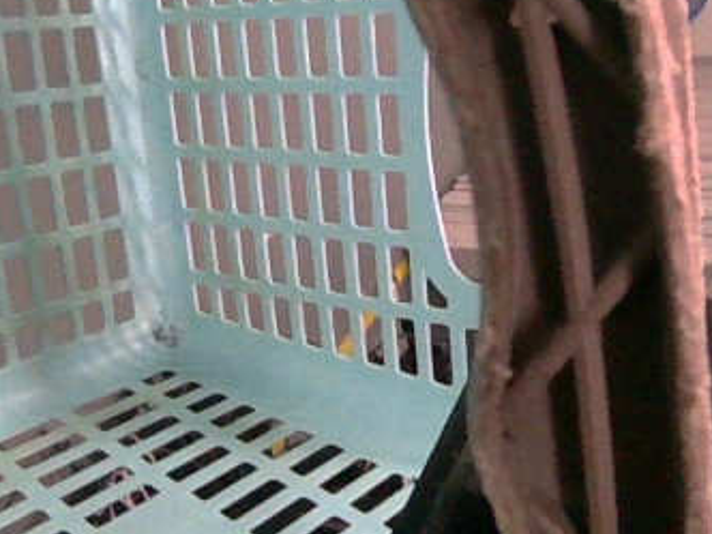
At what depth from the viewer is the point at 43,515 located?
30.3 centimetres

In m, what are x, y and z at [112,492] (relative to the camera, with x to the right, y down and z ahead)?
(-0.081, 0.076, 0.308)

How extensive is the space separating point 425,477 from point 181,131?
0.296m

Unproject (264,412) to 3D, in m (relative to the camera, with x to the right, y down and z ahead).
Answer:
(-0.035, 0.057, 0.348)

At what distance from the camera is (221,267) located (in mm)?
372

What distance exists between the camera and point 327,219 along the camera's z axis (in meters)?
0.351

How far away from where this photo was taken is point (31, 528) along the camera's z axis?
29.8cm

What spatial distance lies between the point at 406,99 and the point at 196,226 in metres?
0.125

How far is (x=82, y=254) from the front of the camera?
0.356 metres

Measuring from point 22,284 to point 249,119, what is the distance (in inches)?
4.19

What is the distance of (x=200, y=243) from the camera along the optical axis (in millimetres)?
372

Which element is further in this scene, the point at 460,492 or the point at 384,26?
the point at 384,26

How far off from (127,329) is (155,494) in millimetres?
87

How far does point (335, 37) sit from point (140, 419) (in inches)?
6.47

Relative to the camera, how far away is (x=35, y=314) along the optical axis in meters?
0.349

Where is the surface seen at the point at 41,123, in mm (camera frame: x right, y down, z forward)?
(-118, -55, 335)

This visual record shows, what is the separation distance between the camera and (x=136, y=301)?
37.6 centimetres

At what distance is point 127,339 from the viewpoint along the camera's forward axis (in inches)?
14.80

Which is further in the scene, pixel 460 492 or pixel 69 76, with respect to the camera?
pixel 69 76

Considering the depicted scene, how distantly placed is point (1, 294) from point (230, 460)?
107 millimetres
